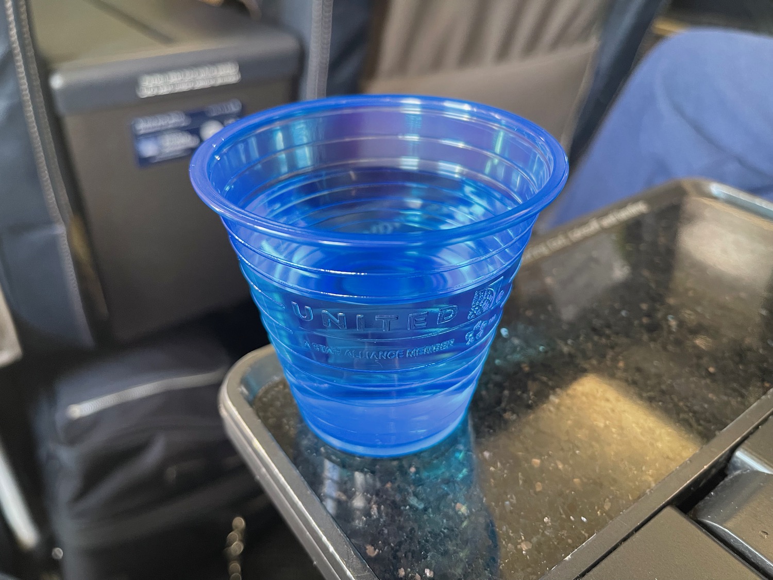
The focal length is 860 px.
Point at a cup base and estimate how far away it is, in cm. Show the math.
Position in the image: (389, 448)
Endpoints: (315, 434), (452, 432)
Size in the image = √((452 - 315)² + (434 - 432)²) = 137 px
True size ≈ 4.1 cm
Distance = focal length × true size / size in the image = 860 × 4.1 / 137 = 25.7 cm
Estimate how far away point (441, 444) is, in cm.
25.7
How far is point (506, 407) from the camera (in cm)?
26.8
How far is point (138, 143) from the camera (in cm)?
35.5
